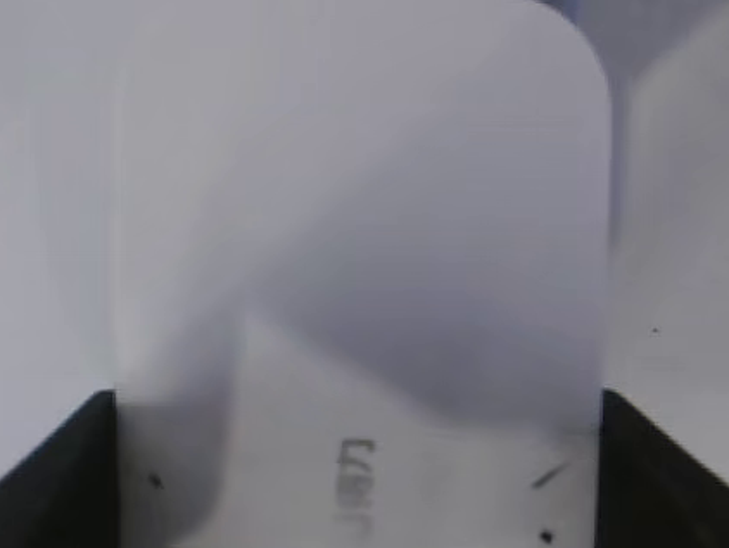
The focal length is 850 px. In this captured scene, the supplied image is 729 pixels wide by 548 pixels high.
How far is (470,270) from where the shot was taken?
0.10m

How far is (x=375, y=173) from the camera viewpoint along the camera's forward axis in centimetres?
10.2

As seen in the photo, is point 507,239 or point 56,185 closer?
point 507,239

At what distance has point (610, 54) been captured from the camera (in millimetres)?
176

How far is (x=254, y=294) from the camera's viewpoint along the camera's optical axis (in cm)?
10.4

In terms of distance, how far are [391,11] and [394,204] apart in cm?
2.3

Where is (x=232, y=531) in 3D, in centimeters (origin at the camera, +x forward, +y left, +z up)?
(10.7, 1.7, -3.2)

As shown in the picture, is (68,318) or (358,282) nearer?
(358,282)

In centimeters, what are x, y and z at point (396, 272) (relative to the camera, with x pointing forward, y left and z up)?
(10.3, -0.4, 0.0)

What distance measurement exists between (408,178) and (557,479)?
0.04 meters

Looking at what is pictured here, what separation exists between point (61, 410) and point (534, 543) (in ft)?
0.43

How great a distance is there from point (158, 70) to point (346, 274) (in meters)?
0.03

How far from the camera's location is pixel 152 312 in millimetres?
104

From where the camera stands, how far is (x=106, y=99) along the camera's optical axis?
18.3 cm

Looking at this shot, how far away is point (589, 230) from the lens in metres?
0.10

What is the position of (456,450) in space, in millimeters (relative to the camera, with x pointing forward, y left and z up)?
(105, -11, -22)

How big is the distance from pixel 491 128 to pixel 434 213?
0.01m

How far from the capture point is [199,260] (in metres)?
0.10

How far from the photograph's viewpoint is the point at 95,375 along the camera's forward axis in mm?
198

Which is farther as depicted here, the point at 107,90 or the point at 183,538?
the point at 107,90
